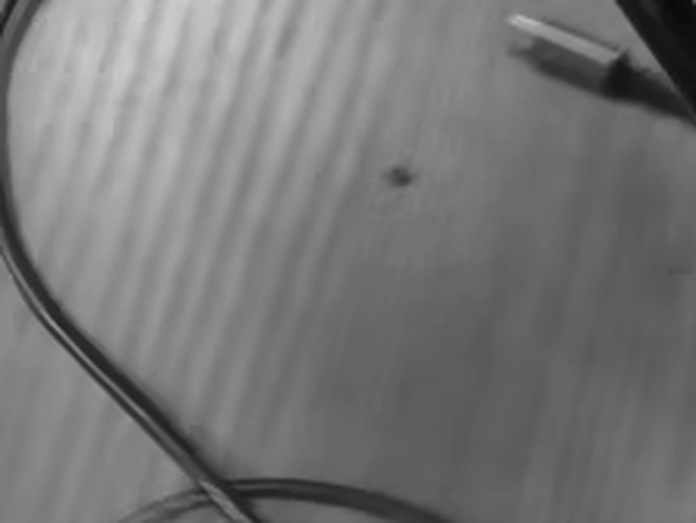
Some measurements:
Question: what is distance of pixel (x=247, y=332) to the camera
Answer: 26.7 cm

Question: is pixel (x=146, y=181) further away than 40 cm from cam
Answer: No

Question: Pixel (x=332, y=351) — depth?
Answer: 25.9 cm

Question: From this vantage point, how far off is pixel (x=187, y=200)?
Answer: 27.5 cm

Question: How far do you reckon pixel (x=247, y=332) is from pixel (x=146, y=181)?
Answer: 4.9 cm

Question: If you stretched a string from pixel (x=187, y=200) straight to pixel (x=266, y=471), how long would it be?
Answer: 7.2 cm

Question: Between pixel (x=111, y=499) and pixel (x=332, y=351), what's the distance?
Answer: 6.7 cm

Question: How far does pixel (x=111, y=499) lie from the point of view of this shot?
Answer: 27.4 cm

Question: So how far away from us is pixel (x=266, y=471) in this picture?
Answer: 26.1 cm

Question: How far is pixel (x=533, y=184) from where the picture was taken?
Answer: 24.6 cm

